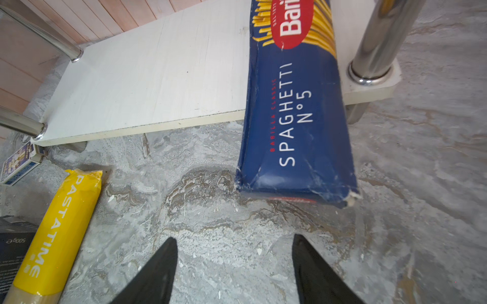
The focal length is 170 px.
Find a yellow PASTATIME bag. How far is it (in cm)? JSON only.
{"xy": [43, 273], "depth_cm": 22.1}
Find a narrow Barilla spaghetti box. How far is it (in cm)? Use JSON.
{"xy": [296, 160], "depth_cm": 9.6}
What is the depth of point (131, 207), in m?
0.250
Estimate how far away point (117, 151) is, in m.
0.303
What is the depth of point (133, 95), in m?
0.235
